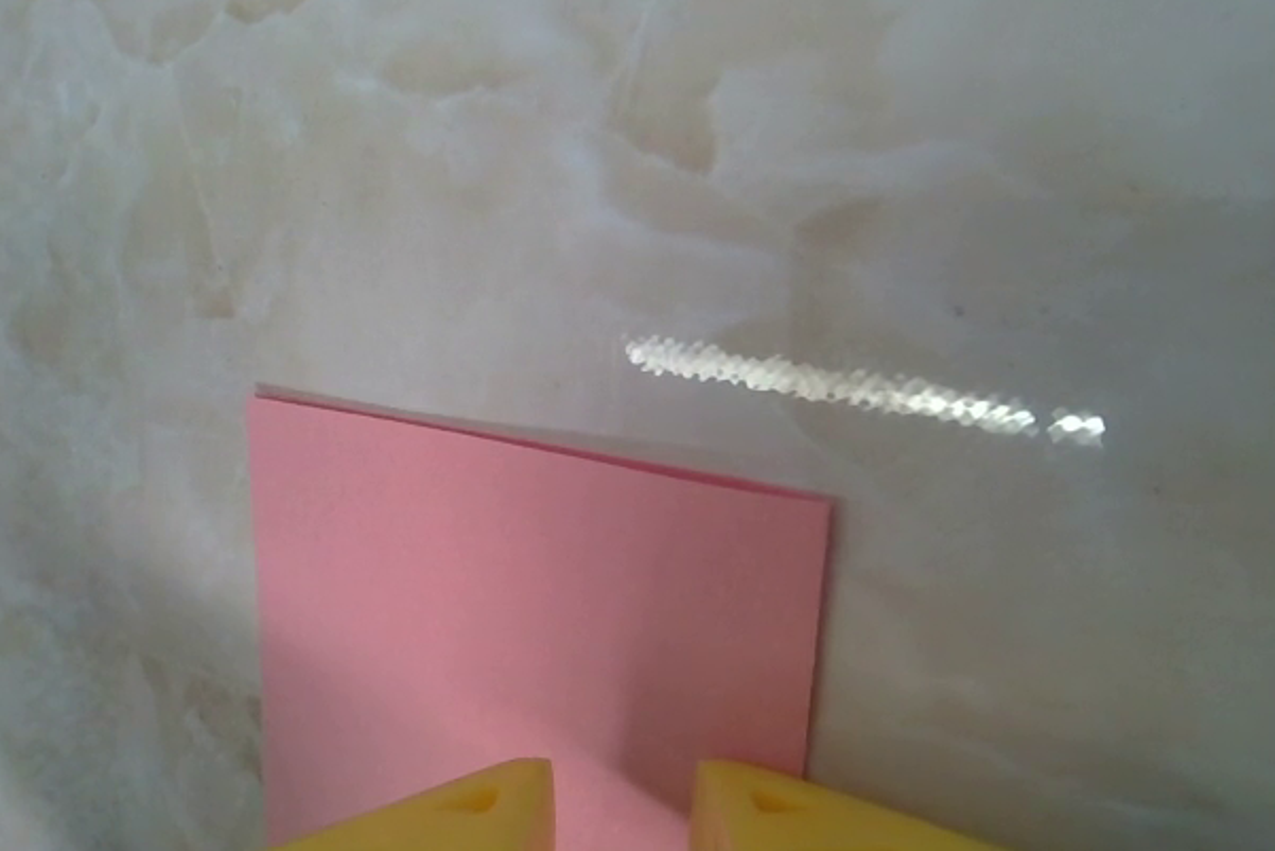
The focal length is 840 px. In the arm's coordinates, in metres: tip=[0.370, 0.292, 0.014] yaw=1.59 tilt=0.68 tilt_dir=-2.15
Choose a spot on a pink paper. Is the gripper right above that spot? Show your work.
Pink paper: pixel (480, 599)
Spot straight below the gripper: (651, 783)
Gap right in the image ≈ -0.027 m
Gap up in the image ≈ 0.019 m
Image right, in the arm's axes = (cos(yaw), sin(yaw)) = (cos(1.59), sin(1.59)) = (-0.019, 1.000)
Image up, in the arm's axes = (-sin(yaw), cos(yaw)) = (-1.000, -0.019)
Move = gap right × image right + gap up × image up = -0.027 × (-0.019, 1.000) + 0.019 × (-1.000, -0.019) = (-0.018, -0.027) m
Goal = tip + move = (0.370, 0.292) + (-0.018, -0.027) = (0.352, 0.265) m
Distance to move = √((-0.018)² + (-0.027)²) = 0.032 m
Lined up (within 0.02 m)? 0.032 ≥ 0.02, so no
